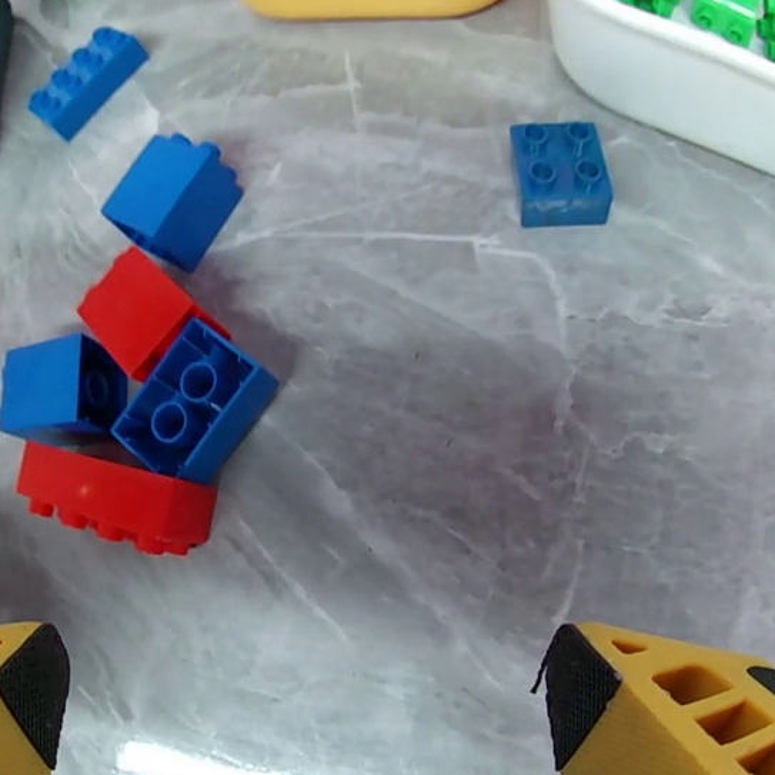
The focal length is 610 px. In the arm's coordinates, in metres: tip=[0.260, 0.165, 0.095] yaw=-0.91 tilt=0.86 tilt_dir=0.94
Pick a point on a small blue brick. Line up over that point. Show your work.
Small blue brick: at (561, 174)
Spot straight below the gripper: (398, 620)
Error right in the picture ≈ 0.066 m
Error up in the picture ≈ 0.132 m
Picture right, in the arm's axes = (cos(yaw), sin(yaw)) = (cos(-0.91), sin(-0.91)) = (0.614, -0.790)
Picture up, in the arm's axes = (-sin(yaw), cos(yaw)) = (0.790, 0.614)
Move = error right * picture right + error up * picture up = 0.066 * (0.614, -0.790) + 0.132 * (0.790, 0.614) = (0.145, 0.029) m
Goal = tip + move = (0.260, 0.165) + (0.145, 0.029) = (0.405, 0.194) m
Length of the move = sqrt(0.145^2 + 0.029^2) = 0.148 m
Lined up before the move (within 0.02 m)? 0.148 >= 0.02, so no
